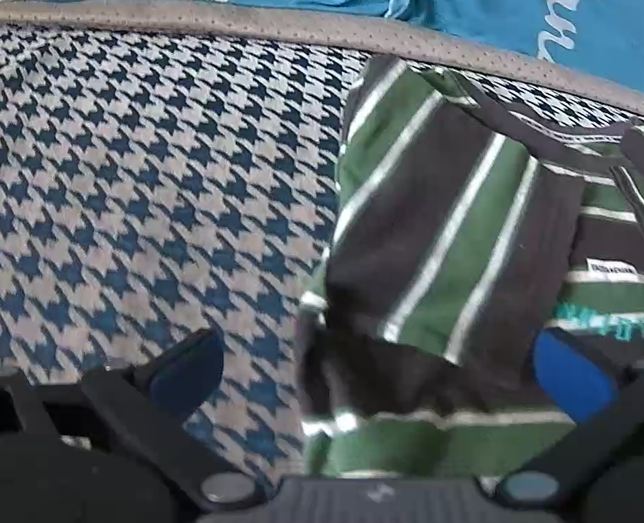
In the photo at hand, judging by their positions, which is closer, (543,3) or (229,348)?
(229,348)

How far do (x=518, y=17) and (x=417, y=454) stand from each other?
1.226 ft

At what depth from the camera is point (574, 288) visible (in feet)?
0.858

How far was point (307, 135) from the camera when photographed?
11.99 inches

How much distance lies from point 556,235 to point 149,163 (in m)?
0.238

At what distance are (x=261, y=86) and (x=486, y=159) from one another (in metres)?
0.154

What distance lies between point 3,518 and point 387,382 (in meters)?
0.176

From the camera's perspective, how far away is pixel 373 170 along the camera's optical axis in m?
0.280

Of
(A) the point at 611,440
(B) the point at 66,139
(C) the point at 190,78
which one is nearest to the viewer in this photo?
(A) the point at 611,440

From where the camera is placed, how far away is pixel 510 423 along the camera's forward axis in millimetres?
206

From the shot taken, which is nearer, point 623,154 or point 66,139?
point 66,139

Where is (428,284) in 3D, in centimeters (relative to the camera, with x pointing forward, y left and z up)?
(24.3, -5.1, -1.2)

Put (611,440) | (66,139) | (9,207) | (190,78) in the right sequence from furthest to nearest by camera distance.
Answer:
(190,78) → (66,139) → (9,207) → (611,440)

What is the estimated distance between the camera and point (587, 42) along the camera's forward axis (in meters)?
0.400

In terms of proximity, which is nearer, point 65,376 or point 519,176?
point 65,376

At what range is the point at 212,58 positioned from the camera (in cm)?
34.0

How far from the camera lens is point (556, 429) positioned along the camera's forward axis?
0.674ft

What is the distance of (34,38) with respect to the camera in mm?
331

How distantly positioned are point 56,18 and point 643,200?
18.44 inches

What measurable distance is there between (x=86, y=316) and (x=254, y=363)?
8.0cm

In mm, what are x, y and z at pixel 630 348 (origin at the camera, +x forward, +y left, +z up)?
(240, -166, -51)

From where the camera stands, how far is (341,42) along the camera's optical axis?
0.371 m

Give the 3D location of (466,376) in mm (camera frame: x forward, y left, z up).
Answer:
(218, -63, -52)
